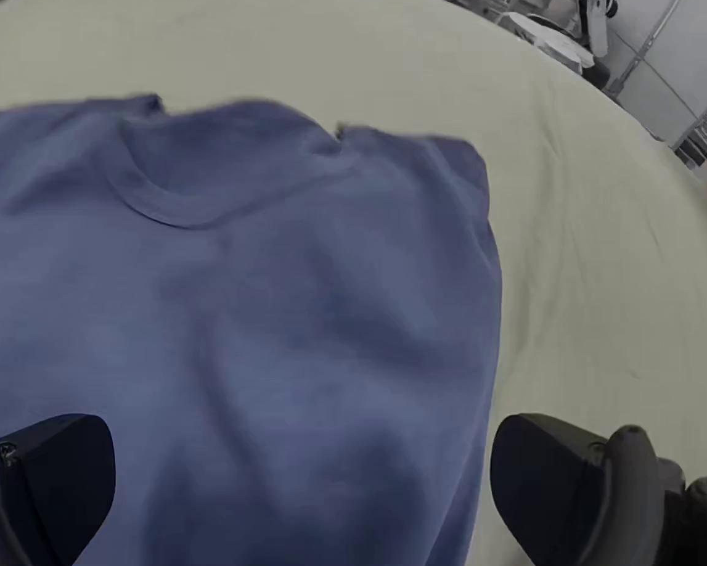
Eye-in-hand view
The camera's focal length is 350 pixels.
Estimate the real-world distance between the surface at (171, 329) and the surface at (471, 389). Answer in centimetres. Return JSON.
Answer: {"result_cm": 12.7}
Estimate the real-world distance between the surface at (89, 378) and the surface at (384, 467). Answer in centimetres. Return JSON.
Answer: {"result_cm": 12.2}
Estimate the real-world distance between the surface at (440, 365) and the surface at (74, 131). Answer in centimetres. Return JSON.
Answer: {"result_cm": 24.8}
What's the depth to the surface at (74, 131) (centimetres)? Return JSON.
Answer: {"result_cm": 15.6}
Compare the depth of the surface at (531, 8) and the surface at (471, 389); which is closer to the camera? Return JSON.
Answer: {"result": "surface at (471, 389)"}
